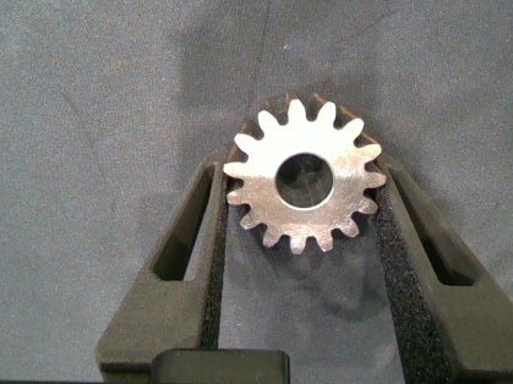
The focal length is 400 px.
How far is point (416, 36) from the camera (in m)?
0.12
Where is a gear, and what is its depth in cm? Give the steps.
Pixel: (306, 177)
Edges: (274, 116), (333, 228)
Size in the image = sqrt((333 - 274)^2 + (228 - 116)^2) = 127 px
Actual size: about 3.6 cm
Depth = focal length * actual size / size in the image = 400 * 3.6 / 127 = 11.3 cm
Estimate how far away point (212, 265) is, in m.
0.08
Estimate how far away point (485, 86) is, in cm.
12.1
